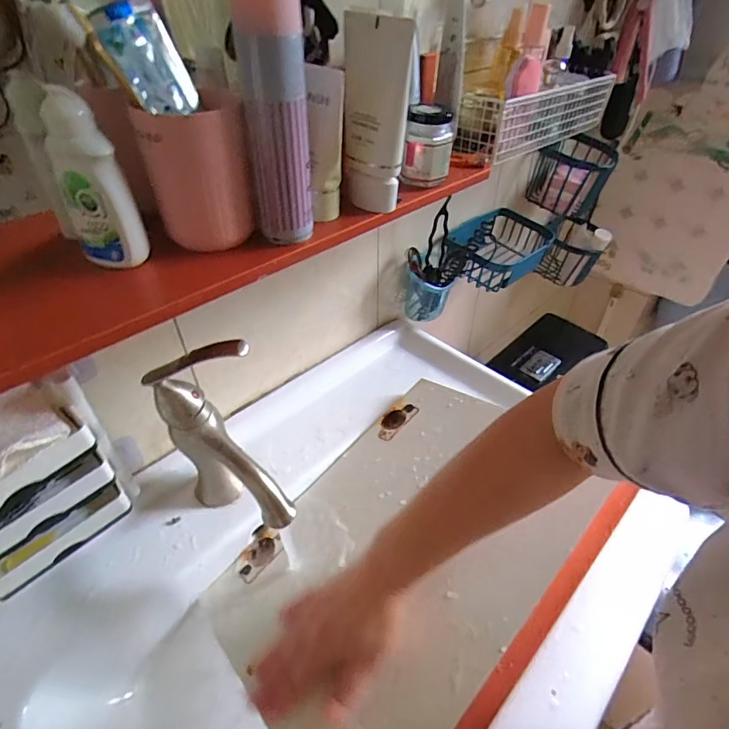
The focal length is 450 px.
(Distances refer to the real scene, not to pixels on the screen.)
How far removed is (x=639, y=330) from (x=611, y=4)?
0.92 m

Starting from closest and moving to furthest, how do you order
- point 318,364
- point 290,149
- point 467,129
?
point 290,149 → point 467,129 → point 318,364

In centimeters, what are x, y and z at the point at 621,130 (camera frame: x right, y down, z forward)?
(50.8, -46.2, 88.8)

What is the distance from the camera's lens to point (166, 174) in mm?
326

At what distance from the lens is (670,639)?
0.23 meters

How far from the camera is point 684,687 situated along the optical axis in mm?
210

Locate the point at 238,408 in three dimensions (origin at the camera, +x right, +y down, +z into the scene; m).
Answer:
(-0.165, 0.058, 0.591)

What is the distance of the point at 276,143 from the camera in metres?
0.33

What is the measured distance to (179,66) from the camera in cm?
34.1

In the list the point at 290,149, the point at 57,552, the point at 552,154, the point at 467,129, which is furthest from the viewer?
the point at 552,154

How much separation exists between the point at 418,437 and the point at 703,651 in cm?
36.0

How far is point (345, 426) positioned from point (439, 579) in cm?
25.5

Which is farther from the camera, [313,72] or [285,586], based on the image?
[285,586]

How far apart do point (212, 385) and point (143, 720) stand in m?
0.34

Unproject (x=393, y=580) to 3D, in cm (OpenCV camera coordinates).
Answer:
(2.4, 18.0, 37.5)

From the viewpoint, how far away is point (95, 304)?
13.65 inches

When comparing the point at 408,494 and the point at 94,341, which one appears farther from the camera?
the point at 408,494

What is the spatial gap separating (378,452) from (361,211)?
28.7cm

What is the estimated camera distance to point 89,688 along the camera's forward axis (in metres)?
0.41

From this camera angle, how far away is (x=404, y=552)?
38.0 cm

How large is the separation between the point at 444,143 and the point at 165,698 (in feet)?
2.01

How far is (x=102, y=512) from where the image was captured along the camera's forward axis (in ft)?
1.37
